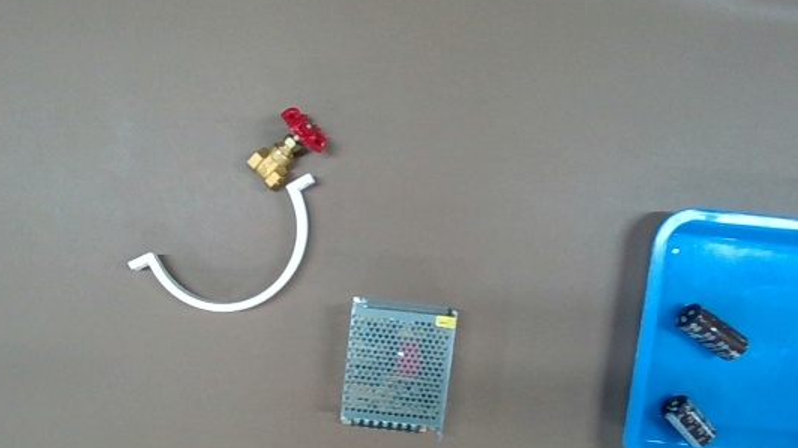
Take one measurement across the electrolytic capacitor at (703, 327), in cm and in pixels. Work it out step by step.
Real span ≈ 6.8 cm
Edge pixels: (681, 311), (741, 353)
Apparent span = √((741 - 681)² + (353 - 311)²) = 73 px
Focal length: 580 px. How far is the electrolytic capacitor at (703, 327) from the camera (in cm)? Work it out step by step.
Distance from the camera = focal length · real span / apparent span = 580 · 6.8 / 73 = 54.0 cm
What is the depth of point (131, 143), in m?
0.575
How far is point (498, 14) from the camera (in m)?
0.559
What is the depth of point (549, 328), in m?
0.591
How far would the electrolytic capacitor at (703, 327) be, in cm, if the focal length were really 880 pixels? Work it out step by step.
Distance from the camera = focal length · real span / apparent span = 880 · 6.8 / 73 = 82.0 cm
